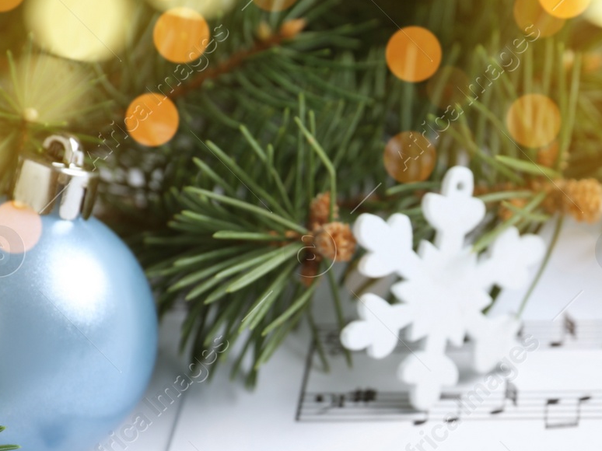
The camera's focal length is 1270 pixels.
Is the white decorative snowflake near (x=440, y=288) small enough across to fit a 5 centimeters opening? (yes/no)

yes

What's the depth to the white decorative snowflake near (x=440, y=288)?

approx. 29.4 centimeters

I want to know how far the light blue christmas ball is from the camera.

approx. 26.3 centimeters

